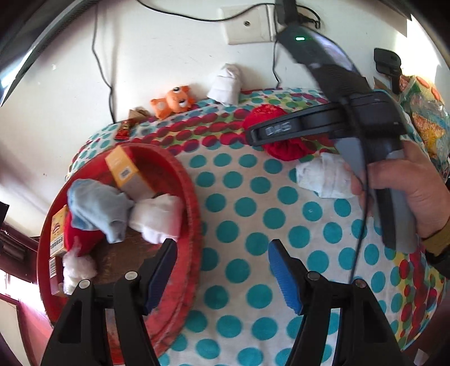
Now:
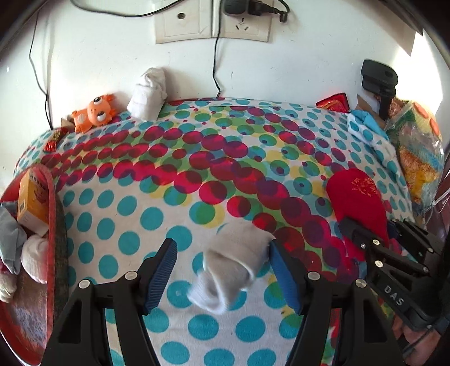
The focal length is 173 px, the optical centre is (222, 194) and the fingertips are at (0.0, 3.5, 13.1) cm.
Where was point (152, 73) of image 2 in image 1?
[230, 67]
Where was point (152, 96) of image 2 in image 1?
[235, 85]
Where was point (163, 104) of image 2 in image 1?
[239, 92]
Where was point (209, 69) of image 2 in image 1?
[269, 66]
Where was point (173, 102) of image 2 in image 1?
[244, 91]
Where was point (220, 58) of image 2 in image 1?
[277, 57]
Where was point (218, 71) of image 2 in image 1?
[276, 67]
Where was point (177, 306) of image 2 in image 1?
[313, 220]
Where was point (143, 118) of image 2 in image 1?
[227, 103]
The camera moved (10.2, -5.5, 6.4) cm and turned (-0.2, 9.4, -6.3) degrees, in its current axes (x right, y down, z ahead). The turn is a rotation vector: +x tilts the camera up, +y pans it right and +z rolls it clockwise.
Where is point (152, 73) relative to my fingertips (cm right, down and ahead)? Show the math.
In image 1: (230, 67)
Lens distortion: too large to triangulate
Depth ≈ 19.4 cm
Right of the camera ≈ -10.3 cm
Down from the camera ≈ -17.9 cm
Offset = (right, down, depth) - fingertips = (-10.3, -17.9, 19.4) - (0.0, 3.5, 13.1) = (-10.3, -21.4, 6.3) cm
If I closed now, would that point be between the fingertips? no
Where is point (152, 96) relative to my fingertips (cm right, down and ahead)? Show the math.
In image 1: (235, 85)
Lens distortion: too large to triangulate
Depth ≈ 20.7 cm
Right of the camera ≈ -10.2 cm
Down from the camera ≈ -14.2 cm
Offset = (right, down, depth) - fingertips = (-10.2, -14.2, 20.7) - (0.0, 3.5, 13.1) = (-10.2, -17.7, 7.6) cm
If I closed now, would that point be between the fingertips? no
